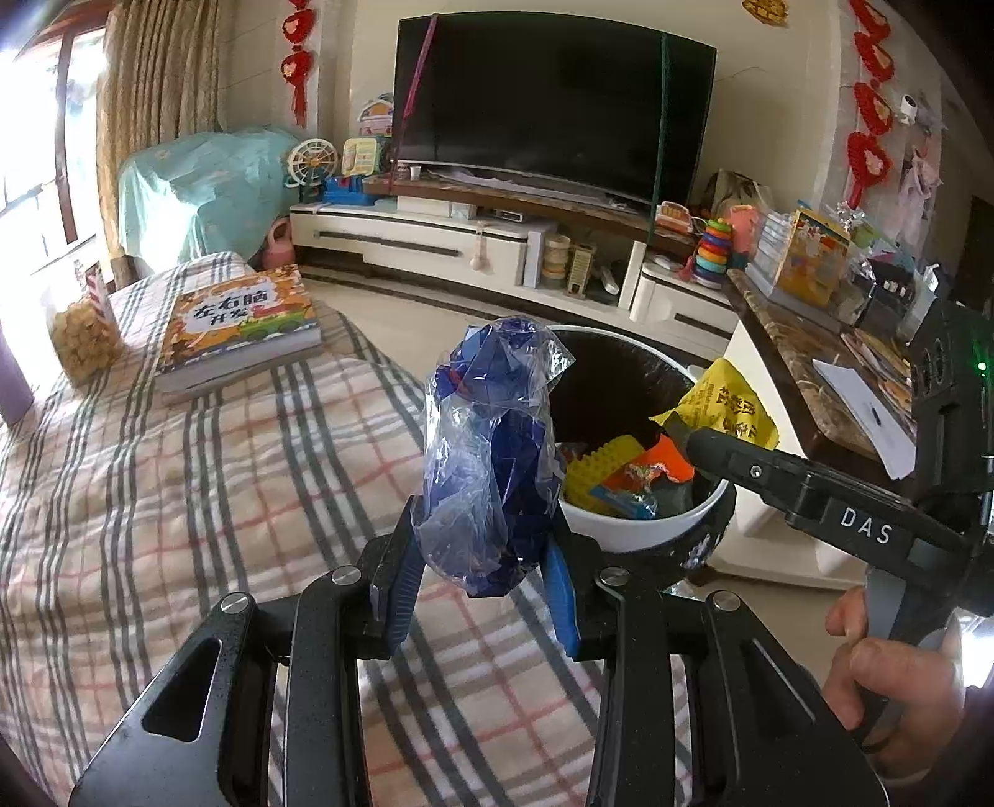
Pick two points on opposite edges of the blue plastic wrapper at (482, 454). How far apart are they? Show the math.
Actual span ≈ 3.7 cm
Endpoints: (426, 449), (560, 462)
Apparent span = √((560 - 426)² + (462 - 449)²) = 135 px
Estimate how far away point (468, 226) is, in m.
1.28
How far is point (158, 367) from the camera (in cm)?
24.3
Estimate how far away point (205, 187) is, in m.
1.18
